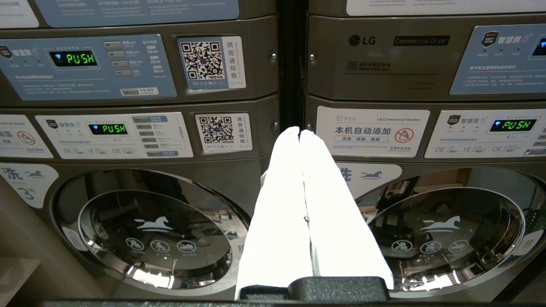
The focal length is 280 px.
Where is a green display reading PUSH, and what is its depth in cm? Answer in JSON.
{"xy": [114, 129], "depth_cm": 54.8}
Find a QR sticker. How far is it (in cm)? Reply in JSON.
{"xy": [224, 128], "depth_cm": 54.8}
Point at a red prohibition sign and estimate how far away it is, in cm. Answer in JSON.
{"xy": [404, 133], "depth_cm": 52.3}
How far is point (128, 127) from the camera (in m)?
0.543
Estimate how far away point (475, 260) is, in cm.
79.9
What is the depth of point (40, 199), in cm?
73.3
